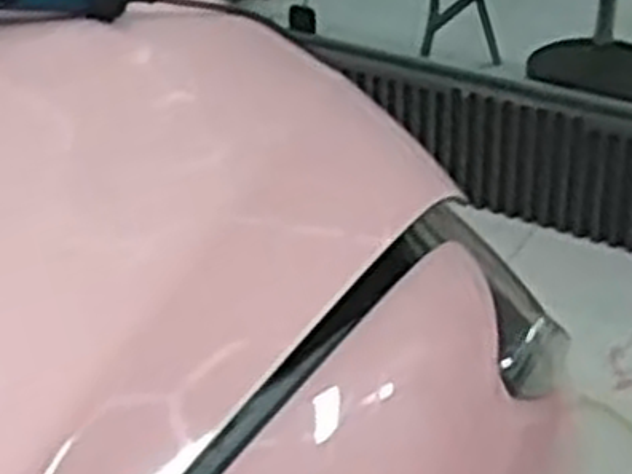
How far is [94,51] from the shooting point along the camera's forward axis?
3.322ft

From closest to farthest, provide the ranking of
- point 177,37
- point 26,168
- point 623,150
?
1. point 26,168
2. point 177,37
3. point 623,150

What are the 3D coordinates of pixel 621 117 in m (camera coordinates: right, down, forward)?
(0.681, -0.266, 2.653)

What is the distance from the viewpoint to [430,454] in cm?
97.2

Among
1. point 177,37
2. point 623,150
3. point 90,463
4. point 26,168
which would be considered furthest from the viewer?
point 623,150

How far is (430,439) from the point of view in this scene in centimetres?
97.0

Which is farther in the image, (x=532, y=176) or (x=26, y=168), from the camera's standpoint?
(x=532, y=176)

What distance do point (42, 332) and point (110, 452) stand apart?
107 millimetres

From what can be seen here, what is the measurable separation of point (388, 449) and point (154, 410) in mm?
271

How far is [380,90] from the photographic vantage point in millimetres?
2897

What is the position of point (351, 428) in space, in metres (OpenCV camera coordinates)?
(0.030, 0.156, 0.998)

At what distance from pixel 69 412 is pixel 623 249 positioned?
221.8 centimetres

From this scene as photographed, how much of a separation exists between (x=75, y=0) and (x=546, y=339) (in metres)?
0.47

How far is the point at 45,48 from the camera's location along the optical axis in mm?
993

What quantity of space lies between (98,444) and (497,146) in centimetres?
220.7

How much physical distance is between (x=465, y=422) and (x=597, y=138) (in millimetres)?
1828

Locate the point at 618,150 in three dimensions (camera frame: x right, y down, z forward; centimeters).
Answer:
(67.3, -19.1, 265.3)

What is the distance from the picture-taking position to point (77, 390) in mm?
766

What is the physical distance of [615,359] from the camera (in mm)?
2469

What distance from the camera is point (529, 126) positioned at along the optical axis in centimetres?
277.2

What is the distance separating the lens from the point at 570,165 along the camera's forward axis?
276.5 centimetres
